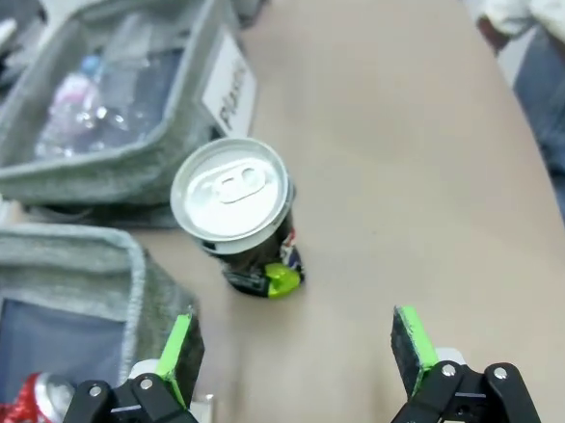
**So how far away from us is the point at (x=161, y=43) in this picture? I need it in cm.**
42.1 cm.

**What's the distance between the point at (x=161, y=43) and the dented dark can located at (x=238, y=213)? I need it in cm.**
38.2 cm.

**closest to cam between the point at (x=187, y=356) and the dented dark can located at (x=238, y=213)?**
The point at (x=187, y=356).

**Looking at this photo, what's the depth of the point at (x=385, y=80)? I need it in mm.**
383 mm.

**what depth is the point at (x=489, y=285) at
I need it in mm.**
246 mm.

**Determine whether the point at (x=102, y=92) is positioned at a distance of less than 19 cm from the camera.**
No.

